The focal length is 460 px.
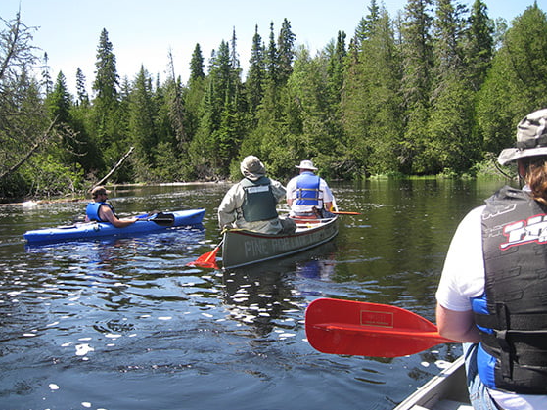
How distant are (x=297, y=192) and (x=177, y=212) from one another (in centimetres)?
436

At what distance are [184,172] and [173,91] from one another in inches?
583

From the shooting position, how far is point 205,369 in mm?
4220

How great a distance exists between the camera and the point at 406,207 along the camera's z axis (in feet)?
57.8

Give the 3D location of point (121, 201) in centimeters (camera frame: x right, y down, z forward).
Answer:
(-848, -22, 2585)

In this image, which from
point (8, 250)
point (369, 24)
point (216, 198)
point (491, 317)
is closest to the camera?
point (491, 317)

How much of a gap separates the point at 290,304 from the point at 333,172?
42.6 metres

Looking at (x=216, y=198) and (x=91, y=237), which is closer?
(x=91, y=237)

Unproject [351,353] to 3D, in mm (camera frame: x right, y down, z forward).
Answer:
(475, 904, 2809)

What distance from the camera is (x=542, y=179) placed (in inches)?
72.1

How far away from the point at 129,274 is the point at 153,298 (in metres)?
1.76

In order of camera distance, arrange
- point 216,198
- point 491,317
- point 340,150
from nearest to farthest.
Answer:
point 491,317
point 216,198
point 340,150

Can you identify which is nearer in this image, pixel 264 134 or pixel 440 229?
pixel 440 229

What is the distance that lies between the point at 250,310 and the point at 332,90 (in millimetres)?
51458

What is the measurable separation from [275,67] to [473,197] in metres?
49.8

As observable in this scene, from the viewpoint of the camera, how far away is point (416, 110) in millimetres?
44762

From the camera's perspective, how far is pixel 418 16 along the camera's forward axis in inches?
1842

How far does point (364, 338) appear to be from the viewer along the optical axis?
2.85 m

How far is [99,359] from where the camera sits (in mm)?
4431

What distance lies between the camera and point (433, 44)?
154ft

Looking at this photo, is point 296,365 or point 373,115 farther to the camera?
point 373,115

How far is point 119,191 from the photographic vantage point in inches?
1513

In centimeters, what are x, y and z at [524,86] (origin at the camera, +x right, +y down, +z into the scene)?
(2077, -982, 3847)
